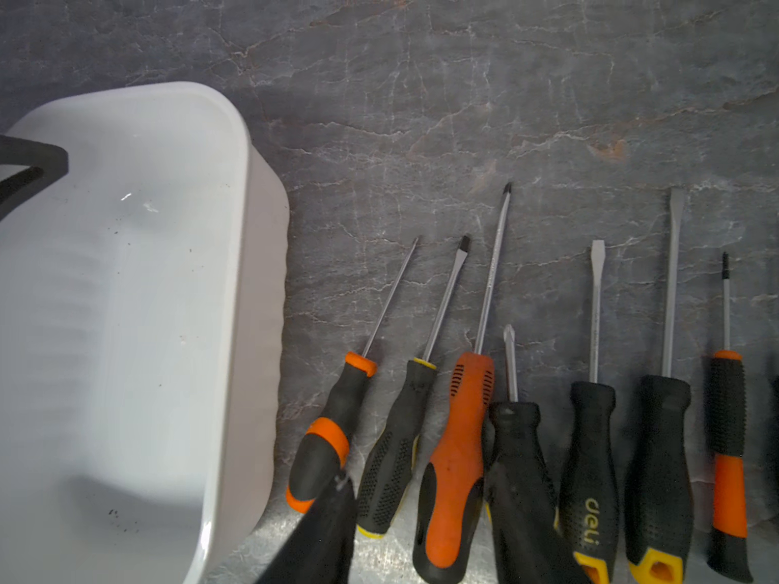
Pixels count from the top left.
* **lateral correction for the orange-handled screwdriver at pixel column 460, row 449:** Right.
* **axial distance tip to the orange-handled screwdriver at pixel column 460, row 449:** 2 inches.
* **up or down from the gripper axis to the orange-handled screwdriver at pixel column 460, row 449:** Down.
